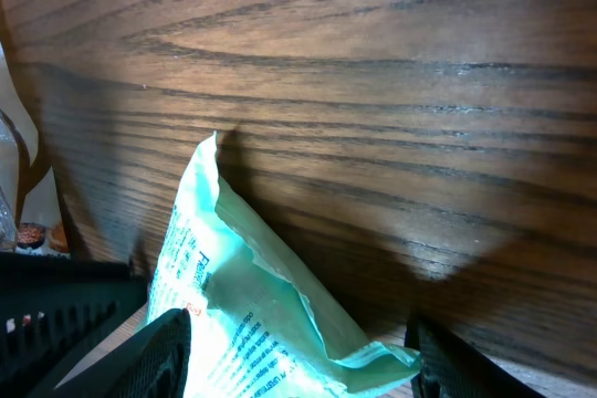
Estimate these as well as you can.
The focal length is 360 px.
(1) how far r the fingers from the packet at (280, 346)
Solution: ~0.007 metres
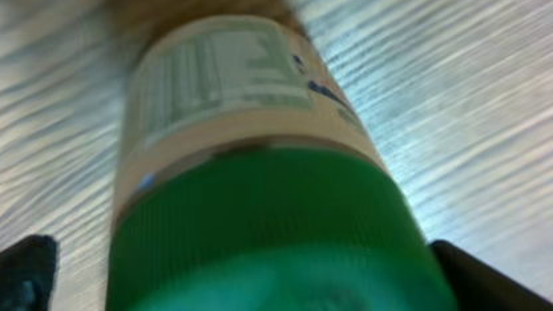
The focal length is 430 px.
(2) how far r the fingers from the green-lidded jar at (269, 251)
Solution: ~0.034 metres
